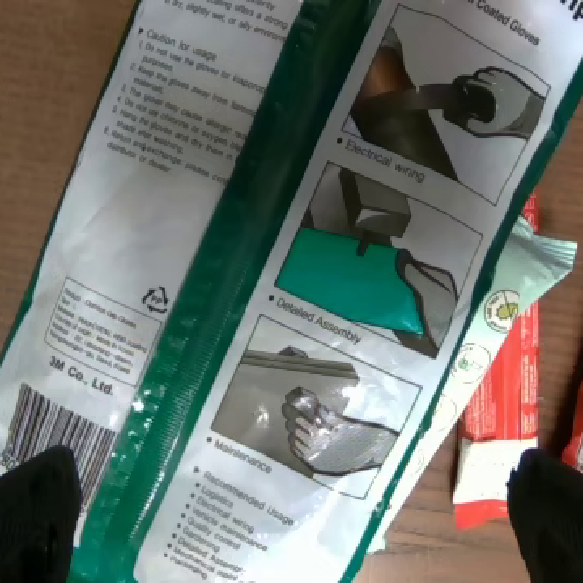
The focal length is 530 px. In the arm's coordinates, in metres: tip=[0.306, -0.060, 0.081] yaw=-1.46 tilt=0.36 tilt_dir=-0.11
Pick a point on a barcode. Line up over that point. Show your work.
Barcode: at (47, 426)
Where the gripper would land: (271, 388)
Gap right in the picture: about -0.069 m
Gap up in the picture: about -0.016 m
Picture right, in the arm's axes = (cos(yaw), sin(yaw)) = (cos(-1.46), sin(-1.46)) = (0.111, -0.994)
Picture up, in the arm's axes = (-sin(yaw), cos(yaw)) = (0.994, 0.111)
Move = gap right * picture right + gap up * picture up = -0.069 * (0.111, -0.994) + (-0.016) * (0.994, 0.111) = (-0.024, 0.067) m
Target = tip + move = (0.306, -0.060) + (-0.024, 0.067) = (0.282, 0.007) m
Distance to move = sqrt((-0.024)^2 + 0.067^2) = 0.071 m
Lined up before moving (within 0.02 m)? 0.071 >= 0.02, so no
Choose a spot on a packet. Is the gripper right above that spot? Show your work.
Packet: at (212, 347)
Where the gripper would land: (271, 388)
Gap right in the picture: about -0.017 m
Gap up in the picture: about 0.011 m
Picture right, in the arm's axes = (cos(yaw), sin(yaw)) = (cos(-1.46), sin(-1.46)) = (0.111, -0.994)
Picture up, in the arm's axes = (-sin(yaw), cos(yaw)) = (0.994, 0.111)
Move = gap right * picture right + gap up * picture up = -0.017 * (0.111, -0.994) + 0.011 * (0.994, 0.111) = (0.009, 0.018) m
Target = tip + move = (0.306, -0.060) + (0.009, 0.018) = (0.315, -0.042) m
Distance to move = sqrt(0.009^2 + 0.018^2) = 0.02012 m
Lined up (within 0.02 m)? 0.02012 >= 0.02, so no
